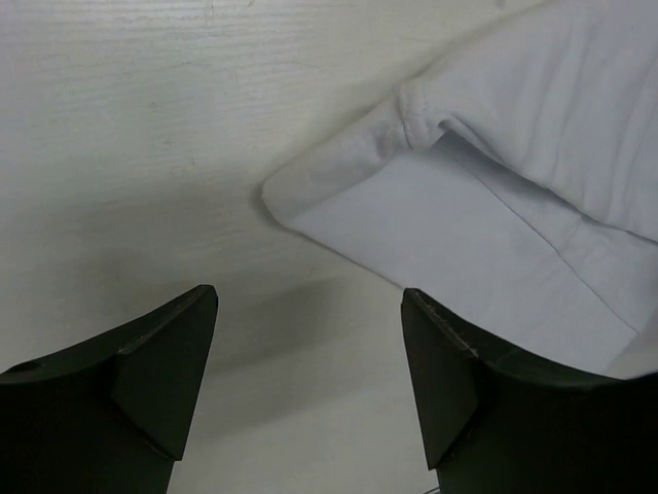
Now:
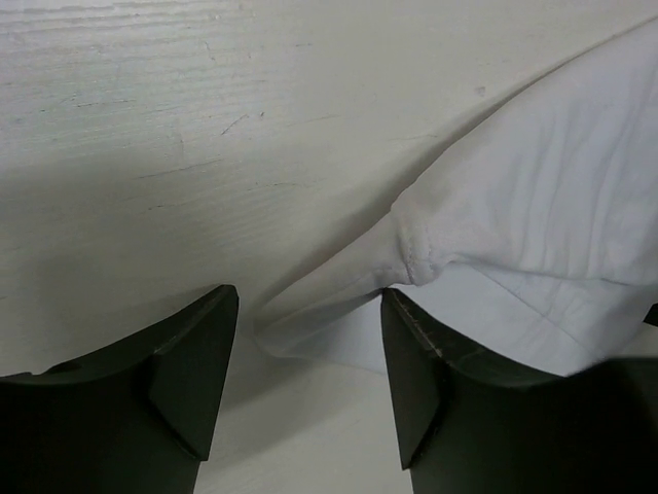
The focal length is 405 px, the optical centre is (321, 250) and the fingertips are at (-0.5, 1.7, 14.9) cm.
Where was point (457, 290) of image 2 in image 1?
[464, 204]
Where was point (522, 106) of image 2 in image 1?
[538, 13]
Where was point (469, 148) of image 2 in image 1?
[476, 38]
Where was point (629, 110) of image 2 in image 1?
out of view
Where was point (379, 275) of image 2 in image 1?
[379, 137]
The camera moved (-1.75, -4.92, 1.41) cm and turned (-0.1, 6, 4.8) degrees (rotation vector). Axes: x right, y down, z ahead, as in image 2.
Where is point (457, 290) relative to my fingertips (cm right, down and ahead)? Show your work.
Same point in image 1: (464, 204)
Lens distortion: small
Corrected for the turn = (464, 204) rotated by (0.1, -6, -4.8) degrees = (414, 195)
Shift in y = 195 - 290 = -95 px
Pixels from centre = 195 - 250 = -55 px
Depth = (focal length * move down - pixels from centre * move ahead) / shift = (405 * (-4.92) - (-55) * 1.41) / (-95) = (-1992.6 - (-77.55)) / (-95) = -1915.05 / (-95) = 20.2 cm
Right of the camera = (x - centre x) * depth / focal length = (457 - 321) * 20.2 / 405 = 6.8 cm
Down from the camera = (y - centre y) * depth / focal length = (290 - 250) * 20.2 / 405 = 2.0 cm
Offset = (right, down, depth) - fingertips = (6.8, 2.0, 20.2) - (-0.5, 1.7, 14.9) = (7.3, 0.3, 5.3) cm
Would closing now pinch that exact spot? no
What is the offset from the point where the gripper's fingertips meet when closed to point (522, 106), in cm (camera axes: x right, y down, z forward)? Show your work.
Same point in image 1: (538, 13)
Lens distortion: small
Corrected for the turn = (538, 13) rotated by (0.1, -6, -4.8) degrees = (467, 8)
Shift in y = 8 - 106 = -98 px
Pixels from centre = 8 - 250 = -242 px
Depth = (focal length * move down - pixels from centre * move ahead) / shift = (405 * (-4.92) - (-242) * 1.41) / (-98) = (-1992.6 - (-341.22)) / (-98) = -1651.38 / (-98) = 16.9 cm
Right of the camera ~ 8.6 cm
Down from the camera ~ -6.1 cm
Offset = (right, down, depth) - fingertips = (8.6, -6.1, 16.9) - (-0.5, 1.7, 14.9) = (9.1, -7.8, 2.0) cm
Would closing now pinch that exact spot? no
